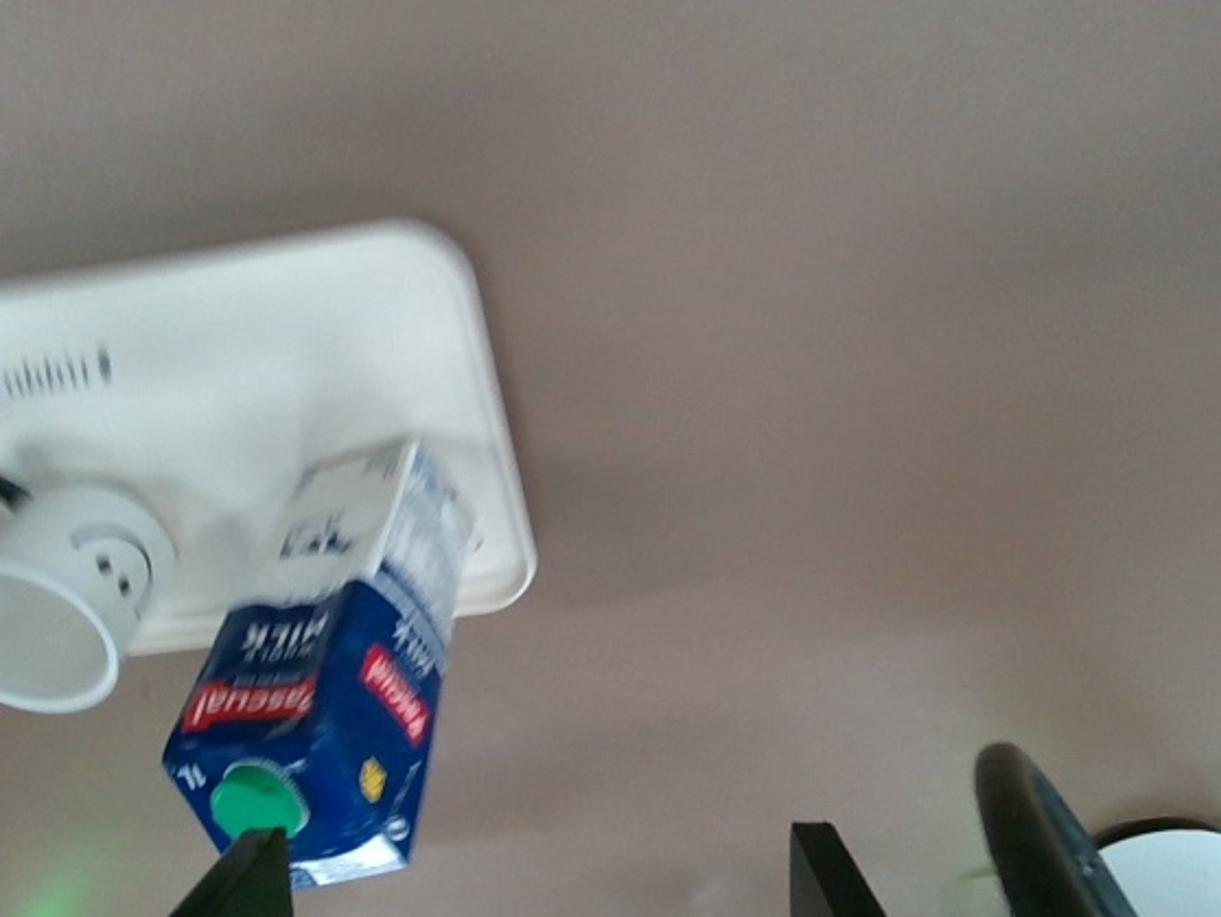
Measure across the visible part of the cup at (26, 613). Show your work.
Real span ≈ 11.0 cm
Endpoints: (13, 706), (44, 491)
Span in pixels = sqrt((44 - 13)^2 + (706 - 491)^2) = 217 px
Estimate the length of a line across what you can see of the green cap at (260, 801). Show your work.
Real span ≈ 3.2 cm
Endpoints: (211, 801), (303, 801)
Span in pixels = 303 - 211 = 92 px
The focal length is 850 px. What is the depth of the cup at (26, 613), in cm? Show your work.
Distance = focal length * real span / span in pixels = 850 * 11.0 / 217 = 43.1 cm
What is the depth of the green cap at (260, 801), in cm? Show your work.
Distance = focal length * real span / span in pixels = 850 * 3.2 / 92 = 29.6 cm
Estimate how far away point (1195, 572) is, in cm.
49.0
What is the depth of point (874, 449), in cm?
44.9
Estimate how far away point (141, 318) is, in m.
0.409
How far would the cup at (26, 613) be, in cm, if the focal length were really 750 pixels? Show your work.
Distance = focal length * real span / span in pixels = 750 * 11.0 / 217 = 38.0 cm
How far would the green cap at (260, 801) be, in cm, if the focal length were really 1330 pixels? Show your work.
Distance = focal length * real span / span in pixels = 1330 * 3.2 / 92 = 46.3 cm
